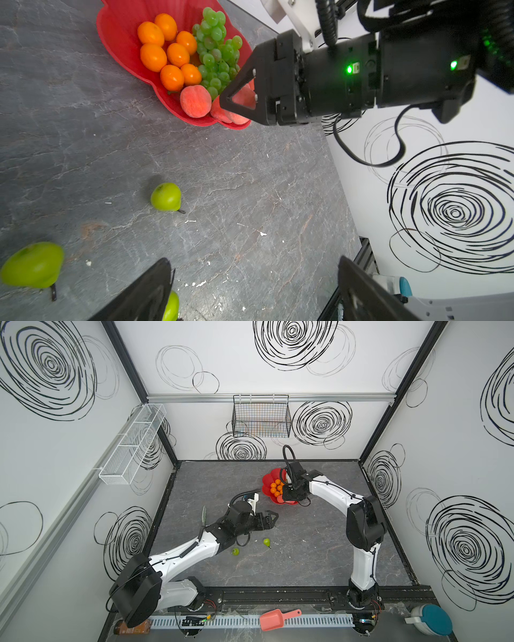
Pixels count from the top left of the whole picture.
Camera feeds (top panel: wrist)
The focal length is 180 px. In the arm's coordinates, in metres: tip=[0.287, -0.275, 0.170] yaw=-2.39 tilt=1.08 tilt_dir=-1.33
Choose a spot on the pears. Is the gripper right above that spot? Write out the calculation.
Pears: pixel (166, 197)
Going straight down, the gripper lands at: (156, 257)
Offset right in the picture ≈ -0.008 m (measured in the arm's xy plane; from this camera angle, the point appears right of the landing spot)
Offset up in the picture ≈ 0.058 m
Picture right, in the arm's axes = (cos(yaw), sin(yaw)) = (cos(-2.39), sin(-2.39)) = (-0.731, -0.683)
Picture up, in the arm's axes = (-sin(yaw), cos(yaw)) = (0.683, -0.731)
Move = offset right · picture right + offset up · picture up = -0.008 · (-0.731, -0.683) + 0.058 · (0.683, -0.731) = (0.045, -0.037) m
Target = tip + move = (0.287, -0.275) + (0.045, -0.037) = (0.332, -0.312) m
Length of the move = √(0.045² + (-0.037)²) = 0.058 m
Lined up (within 0.02 m)? 0.058 ≥ 0.02, so no
